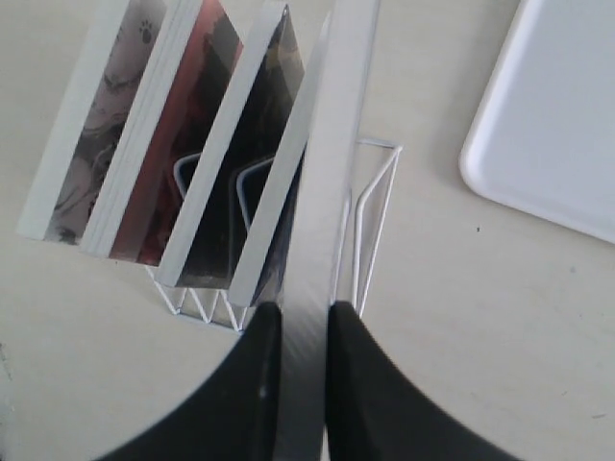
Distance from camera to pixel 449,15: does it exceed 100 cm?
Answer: no
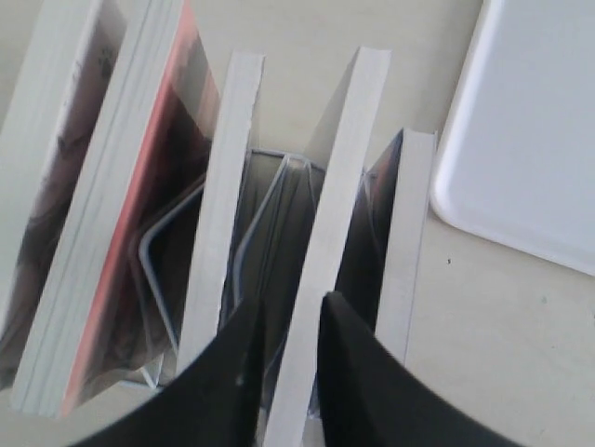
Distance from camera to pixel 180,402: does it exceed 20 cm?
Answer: no
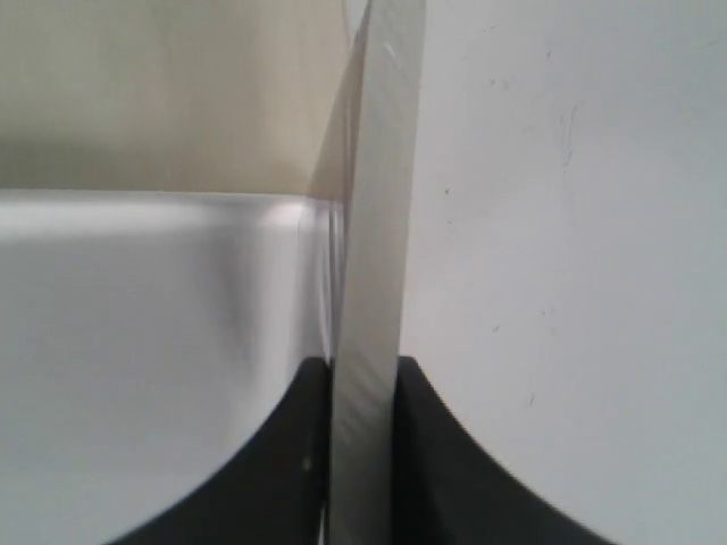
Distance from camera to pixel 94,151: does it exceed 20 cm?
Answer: yes
